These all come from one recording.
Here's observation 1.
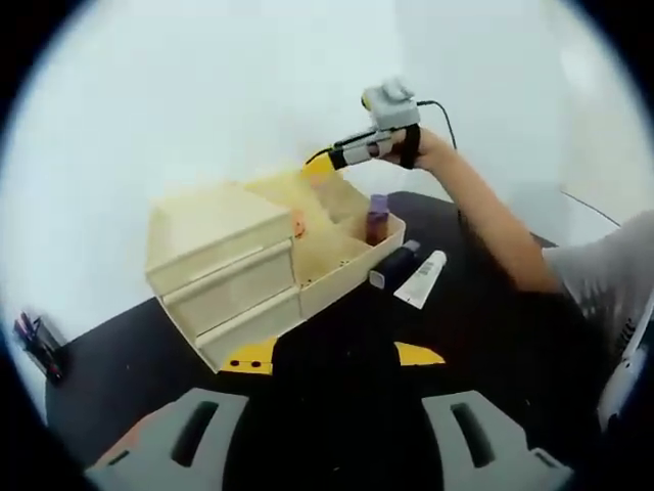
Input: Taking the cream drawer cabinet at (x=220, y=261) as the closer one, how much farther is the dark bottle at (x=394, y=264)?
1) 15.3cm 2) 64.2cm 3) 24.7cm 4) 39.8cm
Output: 1
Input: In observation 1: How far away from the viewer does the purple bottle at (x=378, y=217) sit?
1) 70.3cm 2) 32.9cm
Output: 2
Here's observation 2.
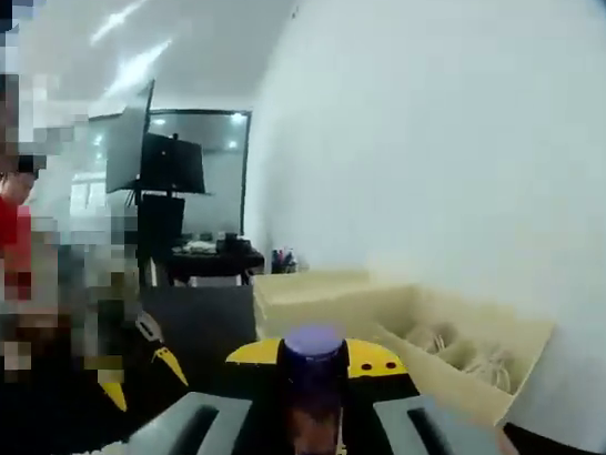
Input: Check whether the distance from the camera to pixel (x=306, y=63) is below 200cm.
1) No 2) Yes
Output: 2
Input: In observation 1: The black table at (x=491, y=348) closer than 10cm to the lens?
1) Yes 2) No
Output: 2
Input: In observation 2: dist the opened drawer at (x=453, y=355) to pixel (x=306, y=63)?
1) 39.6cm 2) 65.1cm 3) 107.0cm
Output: 3
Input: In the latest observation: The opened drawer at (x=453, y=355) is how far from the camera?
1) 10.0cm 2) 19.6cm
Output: 2
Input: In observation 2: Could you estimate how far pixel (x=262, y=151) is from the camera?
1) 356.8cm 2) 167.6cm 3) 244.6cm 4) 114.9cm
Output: 2
